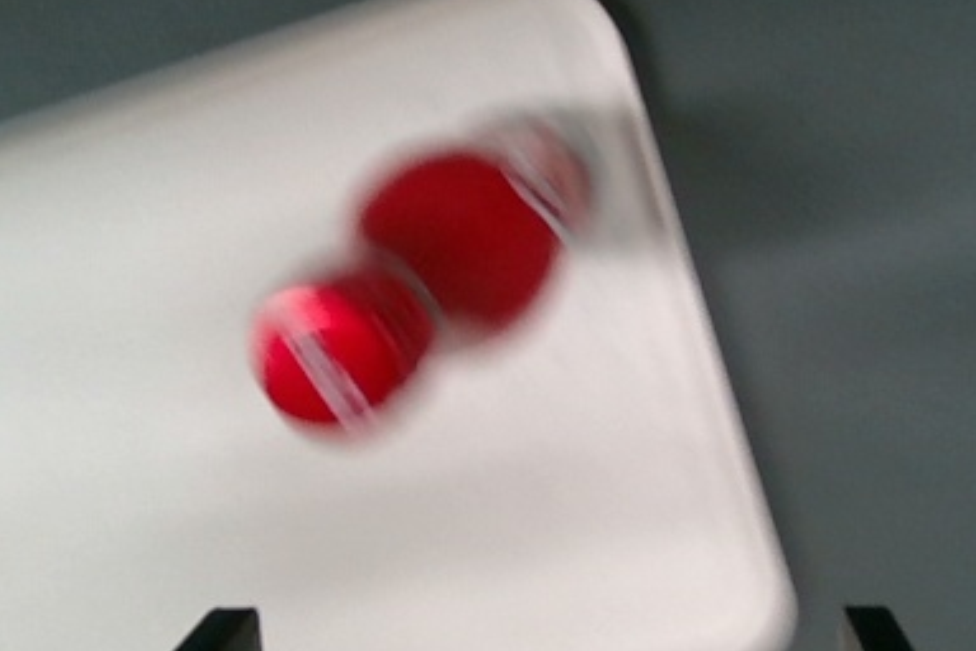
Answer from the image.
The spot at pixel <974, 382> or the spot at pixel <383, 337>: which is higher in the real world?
The spot at pixel <383, 337>

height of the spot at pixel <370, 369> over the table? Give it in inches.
5.8 inches

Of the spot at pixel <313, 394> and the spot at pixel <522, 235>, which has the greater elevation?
The spot at pixel <313, 394>

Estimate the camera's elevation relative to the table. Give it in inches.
12.8 inches

